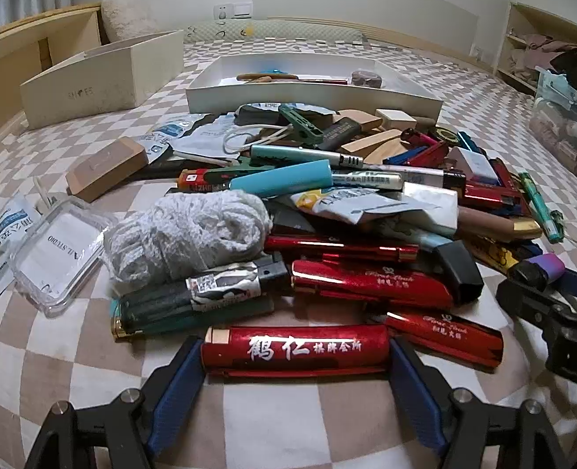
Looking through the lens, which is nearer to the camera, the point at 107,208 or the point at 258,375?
the point at 258,375

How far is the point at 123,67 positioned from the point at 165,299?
1.423 ft

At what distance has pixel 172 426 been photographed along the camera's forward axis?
6.6cm

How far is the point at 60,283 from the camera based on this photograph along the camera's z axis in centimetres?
11.5

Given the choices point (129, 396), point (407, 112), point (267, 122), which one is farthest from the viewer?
point (407, 112)

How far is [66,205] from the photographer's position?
154 millimetres

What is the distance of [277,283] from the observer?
12.0 centimetres

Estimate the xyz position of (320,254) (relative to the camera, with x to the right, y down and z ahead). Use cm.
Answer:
(1.6, 1.0, 13.3)

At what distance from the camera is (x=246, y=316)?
0.12 metres

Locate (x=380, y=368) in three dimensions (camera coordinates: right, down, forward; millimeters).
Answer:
(39, 55, 99)

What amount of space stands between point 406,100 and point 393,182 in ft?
0.62

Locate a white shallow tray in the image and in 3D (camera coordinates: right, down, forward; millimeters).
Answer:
(309, 94), at (22, -156, 271)

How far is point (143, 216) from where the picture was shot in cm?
11.9

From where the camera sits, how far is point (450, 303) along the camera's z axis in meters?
0.11

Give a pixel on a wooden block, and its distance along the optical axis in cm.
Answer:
(105, 167), 18.9 cm

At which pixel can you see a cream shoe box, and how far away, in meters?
(105,81), 0.331 meters

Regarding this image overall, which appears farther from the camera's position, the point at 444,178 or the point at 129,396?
the point at 444,178

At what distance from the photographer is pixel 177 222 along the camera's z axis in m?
0.12

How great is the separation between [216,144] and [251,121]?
0.05 m

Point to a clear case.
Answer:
[58, 253]

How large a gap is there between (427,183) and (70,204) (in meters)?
0.26
